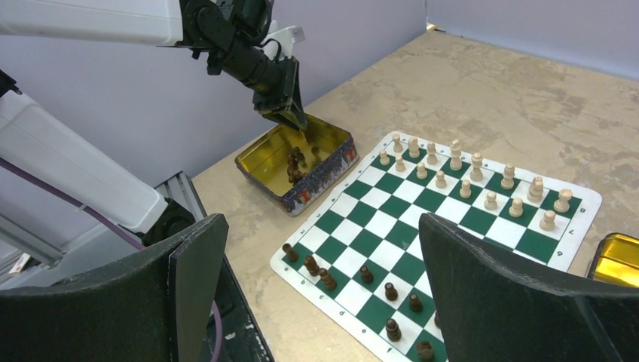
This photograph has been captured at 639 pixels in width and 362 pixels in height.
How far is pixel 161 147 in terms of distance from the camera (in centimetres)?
68.9

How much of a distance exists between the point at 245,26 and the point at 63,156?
0.282 meters

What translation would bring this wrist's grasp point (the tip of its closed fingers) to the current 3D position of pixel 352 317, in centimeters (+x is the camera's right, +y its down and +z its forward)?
(3.5, 14.9, 26.1)

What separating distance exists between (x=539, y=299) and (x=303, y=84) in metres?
0.771

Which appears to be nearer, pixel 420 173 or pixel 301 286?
pixel 301 286

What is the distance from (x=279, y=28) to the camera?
0.686 m

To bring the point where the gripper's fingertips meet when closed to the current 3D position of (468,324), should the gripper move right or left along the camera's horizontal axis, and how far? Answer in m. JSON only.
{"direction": "right", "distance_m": 0.045}

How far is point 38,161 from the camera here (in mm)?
333

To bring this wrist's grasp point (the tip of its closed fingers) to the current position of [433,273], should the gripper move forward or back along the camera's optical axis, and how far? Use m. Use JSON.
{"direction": "back", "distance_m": 0.021}

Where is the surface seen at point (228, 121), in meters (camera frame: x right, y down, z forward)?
(-0.218, -0.145, 0.736)

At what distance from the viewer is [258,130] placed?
0.788 meters

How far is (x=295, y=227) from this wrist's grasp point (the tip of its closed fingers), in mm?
394

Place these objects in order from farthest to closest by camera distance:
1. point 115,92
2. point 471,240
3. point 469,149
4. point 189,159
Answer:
point 189,159 > point 115,92 > point 469,149 > point 471,240

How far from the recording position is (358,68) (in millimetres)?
842

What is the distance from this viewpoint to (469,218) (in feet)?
1.483

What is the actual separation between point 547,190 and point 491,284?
0.445 meters

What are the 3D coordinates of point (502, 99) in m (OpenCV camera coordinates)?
(0.323, -0.158, 0.593)

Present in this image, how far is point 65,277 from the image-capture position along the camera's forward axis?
2.085ft

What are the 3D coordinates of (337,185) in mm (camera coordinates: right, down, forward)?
(20, -2, 571)

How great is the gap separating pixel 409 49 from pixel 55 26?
715mm

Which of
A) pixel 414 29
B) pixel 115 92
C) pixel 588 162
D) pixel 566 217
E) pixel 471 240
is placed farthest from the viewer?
pixel 414 29

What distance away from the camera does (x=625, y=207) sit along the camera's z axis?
39.9cm

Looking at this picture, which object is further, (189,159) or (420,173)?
(189,159)

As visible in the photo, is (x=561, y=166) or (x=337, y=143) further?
(x=337, y=143)

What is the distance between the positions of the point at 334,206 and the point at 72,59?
49.9cm

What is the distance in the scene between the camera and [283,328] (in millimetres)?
428

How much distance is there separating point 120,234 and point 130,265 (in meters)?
0.395
